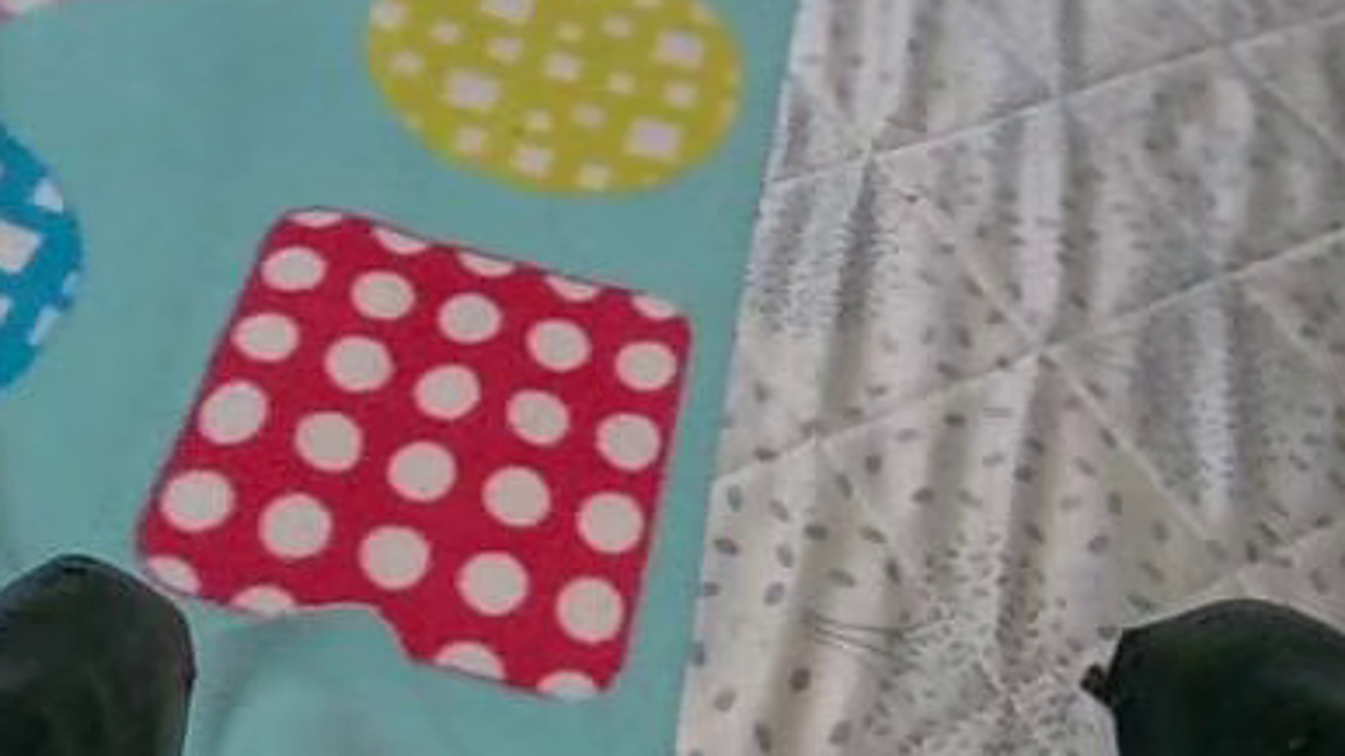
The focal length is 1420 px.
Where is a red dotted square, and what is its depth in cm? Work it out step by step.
Pixel: (433, 430)
Opposite edges: (202, 387), (656, 511)
Span in pixels = √((656 - 202)² + (511 - 387)²) = 471 px
Actual span ≈ 13.9 cm
Distance from the camera = focal length · actual span / span in pixels = 1420 · 13.9 / 471 = 41.9 cm
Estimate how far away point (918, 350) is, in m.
0.48
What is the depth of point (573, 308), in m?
0.46
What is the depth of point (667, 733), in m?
0.39
